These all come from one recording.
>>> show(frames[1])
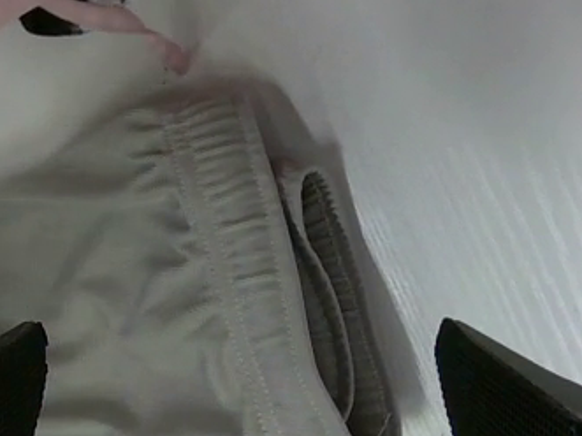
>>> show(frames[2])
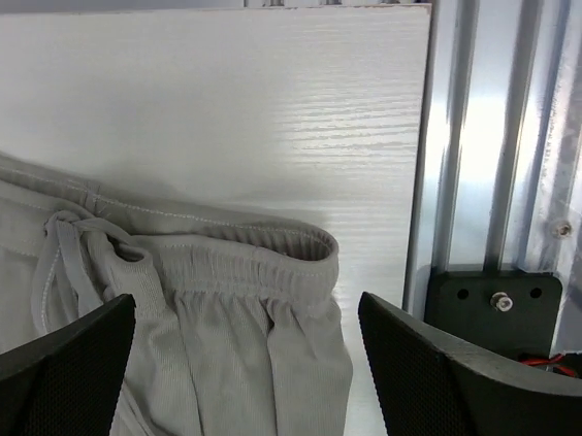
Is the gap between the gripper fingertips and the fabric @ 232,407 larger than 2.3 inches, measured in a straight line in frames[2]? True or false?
True.
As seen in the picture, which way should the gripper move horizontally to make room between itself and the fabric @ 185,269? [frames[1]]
right
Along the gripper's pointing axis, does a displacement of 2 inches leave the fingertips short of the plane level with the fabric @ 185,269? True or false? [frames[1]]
True.
